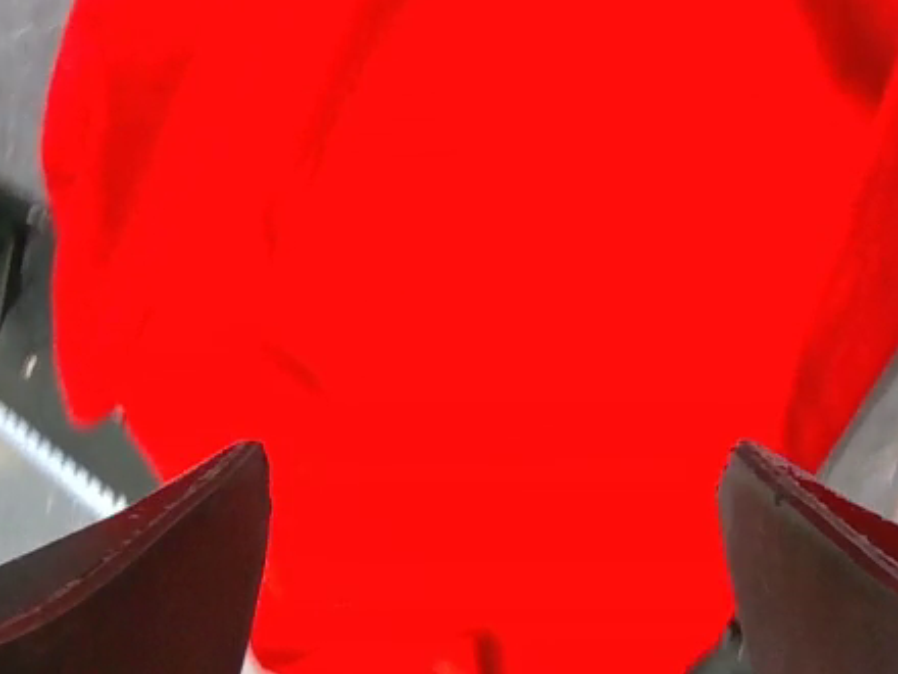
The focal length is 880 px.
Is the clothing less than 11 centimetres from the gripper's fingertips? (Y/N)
N
